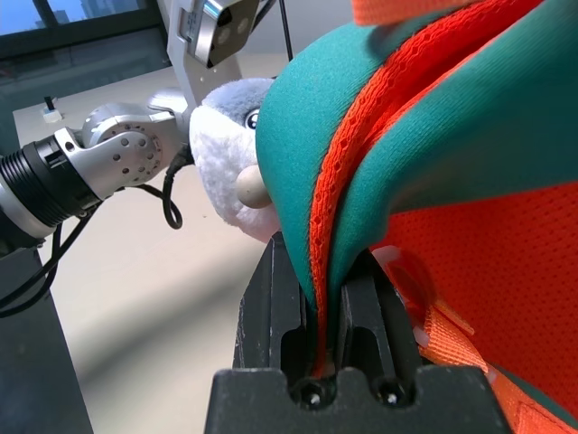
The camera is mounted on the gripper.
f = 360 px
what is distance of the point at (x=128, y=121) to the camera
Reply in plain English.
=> Its depth is about 26.8cm.
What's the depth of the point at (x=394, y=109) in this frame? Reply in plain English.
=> I'd estimate 7.6cm.
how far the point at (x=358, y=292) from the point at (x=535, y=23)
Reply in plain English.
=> About 6.3cm.
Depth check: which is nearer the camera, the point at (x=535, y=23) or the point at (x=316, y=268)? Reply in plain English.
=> The point at (x=535, y=23) is closest.
